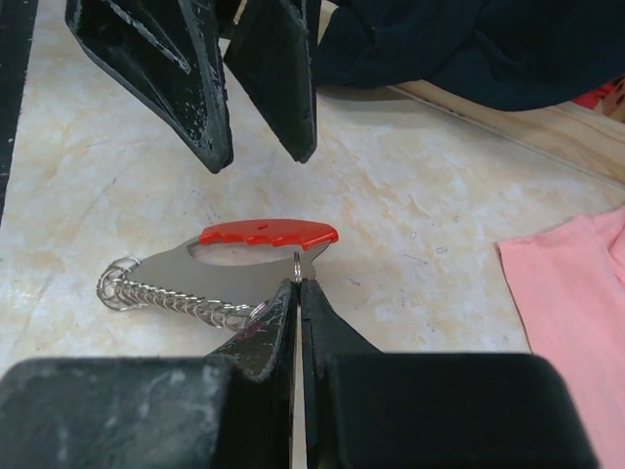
[INFO] the point at (407, 256)-the point at (241, 40) closer to camera: the point at (241, 40)
[INFO] the point at (503, 65) to the point at (535, 58) dist: 0.026 m
[INFO] d(the point at (124, 123), the point at (15, 229)): 0.117 m
[INFO] true distance the point at (173, 168) to the point at (407, 256): 0.196 m
[INFO] farthest of the point at (535, 58) and the point at (15, 229): the point at (535, 58)
